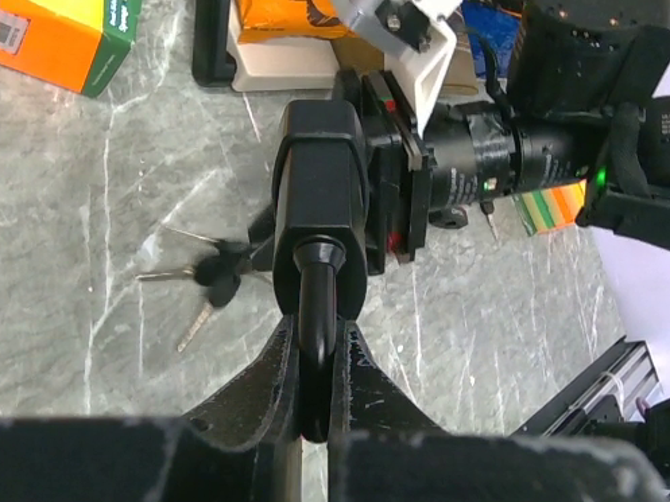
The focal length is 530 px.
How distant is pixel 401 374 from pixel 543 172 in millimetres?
235

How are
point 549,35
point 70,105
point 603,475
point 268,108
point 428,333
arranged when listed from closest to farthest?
1. point 603,475
2. point 549,35
3. point 70,105
4. point 268,108
5. point 428,333

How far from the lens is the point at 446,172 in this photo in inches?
11.09

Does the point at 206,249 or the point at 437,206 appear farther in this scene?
the point at 206,249

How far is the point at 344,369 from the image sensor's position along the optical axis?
10.1 cm

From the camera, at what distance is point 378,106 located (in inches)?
10.46

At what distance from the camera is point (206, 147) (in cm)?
39.2

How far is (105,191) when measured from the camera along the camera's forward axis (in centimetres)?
33.3

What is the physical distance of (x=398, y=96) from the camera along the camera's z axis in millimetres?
267

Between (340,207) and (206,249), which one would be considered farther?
(206,249)

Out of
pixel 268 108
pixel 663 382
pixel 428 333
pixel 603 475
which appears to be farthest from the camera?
pixel 663 382

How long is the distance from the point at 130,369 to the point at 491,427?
1.209ft

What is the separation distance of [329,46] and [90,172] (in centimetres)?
23.9

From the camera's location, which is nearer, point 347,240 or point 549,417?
point 347,240

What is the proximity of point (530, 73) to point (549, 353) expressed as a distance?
0.47 metres

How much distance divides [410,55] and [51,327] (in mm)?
238

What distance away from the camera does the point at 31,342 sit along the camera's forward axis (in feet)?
0.93

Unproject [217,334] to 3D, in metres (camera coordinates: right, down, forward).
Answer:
(-0.079, 0.057, 0.357)

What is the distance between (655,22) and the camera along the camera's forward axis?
0.23 m

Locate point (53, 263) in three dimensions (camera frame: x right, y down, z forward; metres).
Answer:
(-0.160, 0.007, 0.302)

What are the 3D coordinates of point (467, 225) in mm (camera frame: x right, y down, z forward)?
(149, -29, 592)

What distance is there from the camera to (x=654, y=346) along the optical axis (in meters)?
0.83

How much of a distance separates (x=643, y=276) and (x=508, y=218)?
332mm
